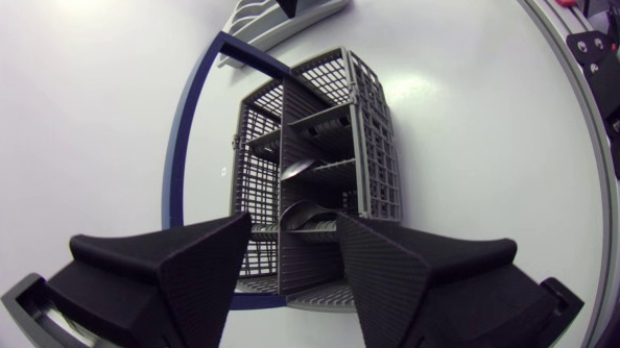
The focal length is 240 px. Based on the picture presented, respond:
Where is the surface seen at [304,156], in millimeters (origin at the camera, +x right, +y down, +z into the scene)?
(-6, -17, 229)

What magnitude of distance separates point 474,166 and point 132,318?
0.273 metres

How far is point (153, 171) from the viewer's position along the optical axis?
0.589m

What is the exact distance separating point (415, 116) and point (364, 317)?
24.1cm

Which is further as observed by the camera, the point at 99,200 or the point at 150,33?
the point at 150,33

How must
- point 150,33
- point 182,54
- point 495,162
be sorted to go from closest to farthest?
point 495,162
point 150,33
point 182,54

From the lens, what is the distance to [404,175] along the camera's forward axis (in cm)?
25.4

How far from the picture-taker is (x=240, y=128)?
0.868ft

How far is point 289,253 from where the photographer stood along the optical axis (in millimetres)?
194

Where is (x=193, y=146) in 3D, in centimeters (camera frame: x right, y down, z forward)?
(-33.3, -7.6, 61.8)

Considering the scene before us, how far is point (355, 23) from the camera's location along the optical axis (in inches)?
13.50

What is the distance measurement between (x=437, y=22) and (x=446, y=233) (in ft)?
0.917

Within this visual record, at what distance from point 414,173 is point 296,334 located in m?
0.271

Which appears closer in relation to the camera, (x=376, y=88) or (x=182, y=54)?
(x=376, y=88)

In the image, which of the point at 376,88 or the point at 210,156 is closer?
the point at 376,88

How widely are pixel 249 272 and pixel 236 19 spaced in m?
0.657

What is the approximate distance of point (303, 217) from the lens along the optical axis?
200 millimetres

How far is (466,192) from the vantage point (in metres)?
0.207

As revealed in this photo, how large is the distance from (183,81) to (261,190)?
67.4 cm

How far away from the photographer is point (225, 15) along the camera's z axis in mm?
905

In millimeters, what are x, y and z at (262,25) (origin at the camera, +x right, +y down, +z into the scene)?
(-109, -355, 478)

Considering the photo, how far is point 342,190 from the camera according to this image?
0.873 ft

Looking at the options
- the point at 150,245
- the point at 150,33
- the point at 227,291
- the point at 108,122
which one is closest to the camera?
the point at 150,245
